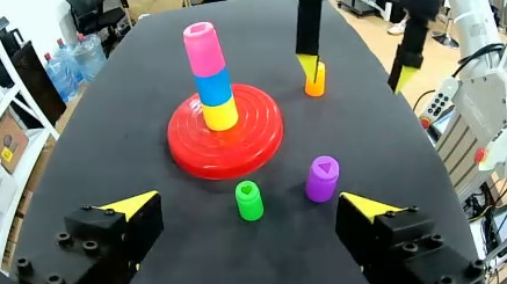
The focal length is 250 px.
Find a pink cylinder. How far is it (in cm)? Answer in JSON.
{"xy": [198, 37], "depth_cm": 25.1}
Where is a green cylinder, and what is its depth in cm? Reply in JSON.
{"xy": [248, 191], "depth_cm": 24.4}
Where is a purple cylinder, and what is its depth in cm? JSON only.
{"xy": [323, 177], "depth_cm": 23.6}
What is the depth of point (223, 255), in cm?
23.1
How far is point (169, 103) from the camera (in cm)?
43.2
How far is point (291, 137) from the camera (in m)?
0.347
